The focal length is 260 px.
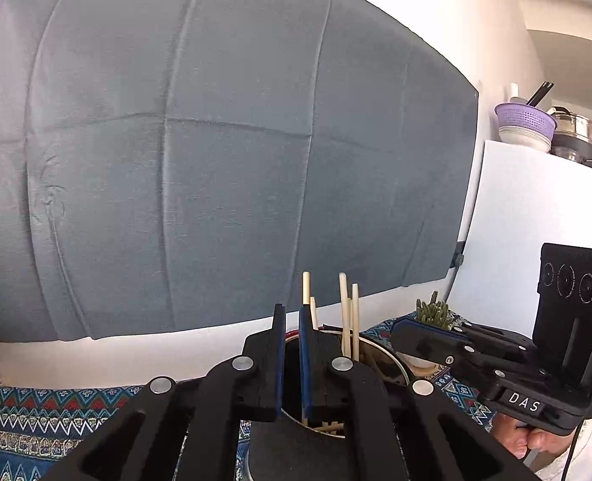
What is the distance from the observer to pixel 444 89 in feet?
1.603

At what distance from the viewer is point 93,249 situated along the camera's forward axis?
26.4 centimetres

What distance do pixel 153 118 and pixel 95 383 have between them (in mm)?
426

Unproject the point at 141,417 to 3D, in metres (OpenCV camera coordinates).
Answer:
(-0.042, 0.048, 0.051)

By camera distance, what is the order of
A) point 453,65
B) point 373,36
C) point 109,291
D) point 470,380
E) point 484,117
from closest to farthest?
point 470,380 → point 109,291 → point 373,36 → point 453,65 → point 484,117

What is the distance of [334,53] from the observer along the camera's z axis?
33.6 cm

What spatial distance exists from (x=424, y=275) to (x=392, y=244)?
21.9cm

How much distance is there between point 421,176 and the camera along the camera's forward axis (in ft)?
1.736

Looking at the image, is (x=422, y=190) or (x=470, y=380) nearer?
(x=470, y=380)

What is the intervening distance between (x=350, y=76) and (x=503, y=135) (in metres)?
0.635

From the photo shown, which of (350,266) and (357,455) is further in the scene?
(350,266)

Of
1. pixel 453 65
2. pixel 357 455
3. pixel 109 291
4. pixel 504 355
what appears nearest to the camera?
pixel 357 455

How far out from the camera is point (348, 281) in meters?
0.513

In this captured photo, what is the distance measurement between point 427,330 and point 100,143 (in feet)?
1.192

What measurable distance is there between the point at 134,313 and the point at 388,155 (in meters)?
0.506

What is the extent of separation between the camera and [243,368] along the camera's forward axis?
0.074 metres

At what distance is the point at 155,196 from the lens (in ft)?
0.945

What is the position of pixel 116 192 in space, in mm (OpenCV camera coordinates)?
(-216, -60, 260)

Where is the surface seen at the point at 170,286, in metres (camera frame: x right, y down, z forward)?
(-0.177, 0.064, 0.336)

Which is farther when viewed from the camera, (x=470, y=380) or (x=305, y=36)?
(x=305, y=36)

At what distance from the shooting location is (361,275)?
0.528 meters

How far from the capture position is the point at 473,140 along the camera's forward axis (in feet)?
2.034

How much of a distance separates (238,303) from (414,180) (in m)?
0.432
